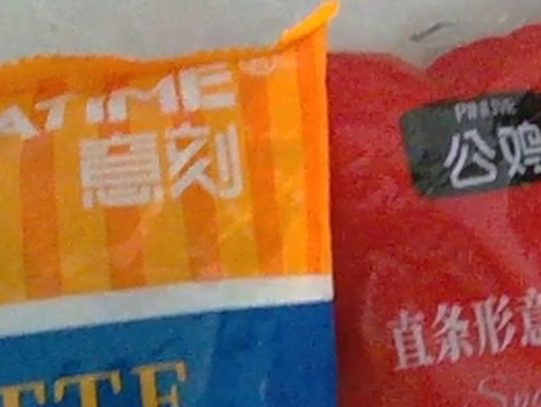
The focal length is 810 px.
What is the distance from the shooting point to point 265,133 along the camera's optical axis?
0.492ft

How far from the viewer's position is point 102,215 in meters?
0.137

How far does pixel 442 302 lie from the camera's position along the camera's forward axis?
0.168 m

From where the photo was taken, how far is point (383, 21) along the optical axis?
0.209 m

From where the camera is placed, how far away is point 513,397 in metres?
0.166

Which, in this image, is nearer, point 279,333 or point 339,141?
point 279,333

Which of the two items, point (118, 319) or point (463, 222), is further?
point (463, 222)

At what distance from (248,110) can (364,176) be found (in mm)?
33

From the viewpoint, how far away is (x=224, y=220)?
14.2 cm

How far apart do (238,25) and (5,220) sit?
0.291 feet

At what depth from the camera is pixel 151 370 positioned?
0.427 feet

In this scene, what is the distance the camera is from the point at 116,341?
0.130 m

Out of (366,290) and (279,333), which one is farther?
(366,290)

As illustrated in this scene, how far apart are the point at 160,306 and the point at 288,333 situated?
23mm

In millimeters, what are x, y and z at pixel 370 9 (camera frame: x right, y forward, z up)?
(26, 209, 51)

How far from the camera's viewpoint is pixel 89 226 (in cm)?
13.6

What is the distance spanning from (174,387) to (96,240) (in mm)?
27

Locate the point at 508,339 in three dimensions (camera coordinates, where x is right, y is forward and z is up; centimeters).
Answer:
(5.0, 16.6, -2.9)

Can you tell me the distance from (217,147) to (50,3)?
0.076m

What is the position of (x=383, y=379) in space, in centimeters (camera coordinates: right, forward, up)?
(2.4, 17.0, -3.7)

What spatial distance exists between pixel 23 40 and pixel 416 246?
0.334ft
